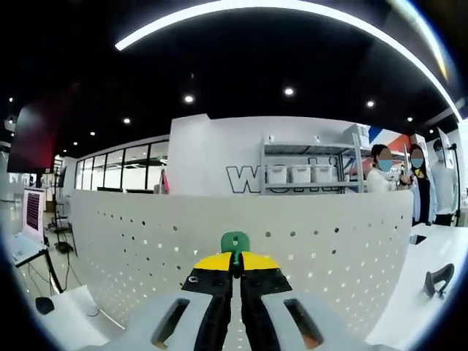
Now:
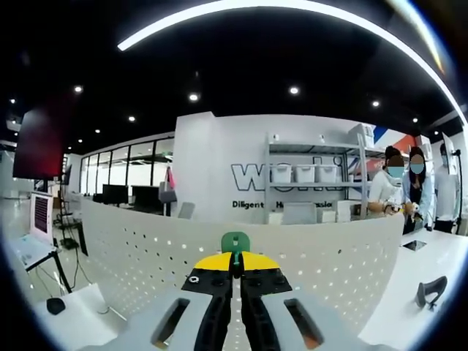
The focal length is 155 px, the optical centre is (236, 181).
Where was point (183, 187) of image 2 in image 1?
[177, 190]
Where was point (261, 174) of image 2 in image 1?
[256, 176]
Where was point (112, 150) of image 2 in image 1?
[107, 153]
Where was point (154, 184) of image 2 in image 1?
[149, 188]
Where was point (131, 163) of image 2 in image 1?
[125, 167]
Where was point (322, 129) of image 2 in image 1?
[317, 130]
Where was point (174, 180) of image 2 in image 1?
[168, 183]
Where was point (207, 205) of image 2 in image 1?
hidden
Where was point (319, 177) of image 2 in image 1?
[315, 177]
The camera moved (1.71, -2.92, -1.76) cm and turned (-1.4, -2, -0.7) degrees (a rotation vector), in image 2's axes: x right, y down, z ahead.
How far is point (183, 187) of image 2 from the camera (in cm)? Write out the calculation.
In image 1: (177, 190)
Lens distortion: small
Without the rotation = (177, 190) rotated by (1.4, 2, 0.7) degrees = (183, 185)
Parallax in y = 185 − 187 = -2 px, too small to triangulate
Estimated depth ≈ 254.7 cm
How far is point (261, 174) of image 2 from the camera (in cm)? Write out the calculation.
In image 1: (256, 176)
Lens distortion: small
Without the rotation = (256, 176) rotated by (1.4, 2, 0.7) degrees = (262, 172)
Parallax in y = 172 − 174 = -2 px, too small to triangulate
Estimated depth ≈ 257.1 cm
